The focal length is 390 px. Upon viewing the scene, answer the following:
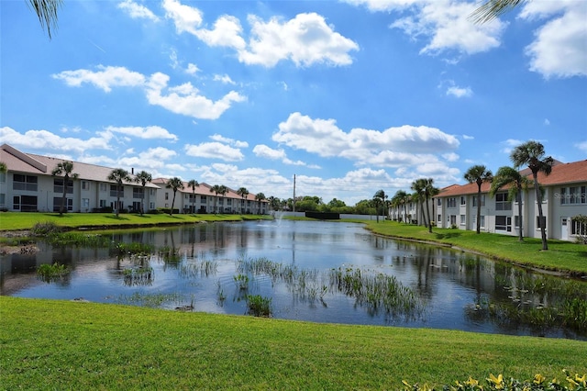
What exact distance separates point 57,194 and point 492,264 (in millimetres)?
60329

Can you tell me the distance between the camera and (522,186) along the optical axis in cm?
3994

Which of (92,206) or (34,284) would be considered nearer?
(34,284)

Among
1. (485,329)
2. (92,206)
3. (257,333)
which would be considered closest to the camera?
(257,333)

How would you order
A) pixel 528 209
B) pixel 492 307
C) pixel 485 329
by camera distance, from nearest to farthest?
pixel 485 329
pixel 492 307
pixel 528 209

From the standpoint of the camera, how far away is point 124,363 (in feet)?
21.0

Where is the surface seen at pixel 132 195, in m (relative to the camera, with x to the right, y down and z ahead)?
(-32.75, -0.09, 78.44)

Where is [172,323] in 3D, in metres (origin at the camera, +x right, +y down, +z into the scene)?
(-2.83, 3.00, 9.04)

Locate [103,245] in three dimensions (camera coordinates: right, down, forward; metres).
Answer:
(-15.54, 4.08, 31.47)

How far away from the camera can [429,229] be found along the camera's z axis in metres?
54.7

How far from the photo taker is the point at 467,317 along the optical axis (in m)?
14.1

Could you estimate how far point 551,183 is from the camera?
3559 centimetres

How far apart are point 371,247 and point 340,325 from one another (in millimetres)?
29928

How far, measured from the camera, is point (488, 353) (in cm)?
755

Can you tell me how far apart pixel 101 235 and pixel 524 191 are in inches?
1764

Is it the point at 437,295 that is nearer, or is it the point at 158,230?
the point at 437,295

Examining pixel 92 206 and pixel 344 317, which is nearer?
pixel 344 317

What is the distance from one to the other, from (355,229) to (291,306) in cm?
6590

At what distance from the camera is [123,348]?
6.96 m

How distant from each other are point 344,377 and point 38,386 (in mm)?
4553

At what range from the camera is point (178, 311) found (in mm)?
11844

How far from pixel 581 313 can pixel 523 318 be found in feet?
5.84

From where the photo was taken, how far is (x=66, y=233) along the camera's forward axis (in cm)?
3803
